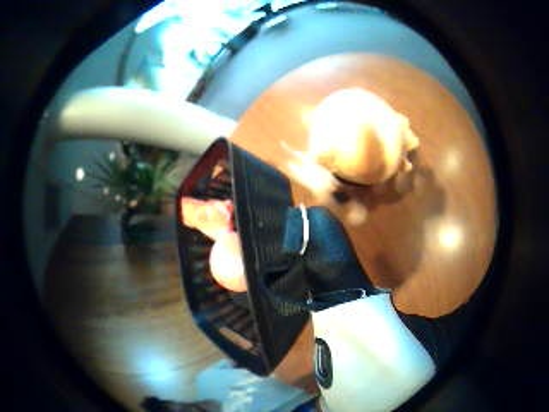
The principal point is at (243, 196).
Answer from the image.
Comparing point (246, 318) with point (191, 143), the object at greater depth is point (191, 143).
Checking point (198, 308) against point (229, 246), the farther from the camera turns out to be point (198, 308).
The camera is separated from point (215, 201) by 34.2 centimeters.
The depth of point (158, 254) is 151.8 centimeters.
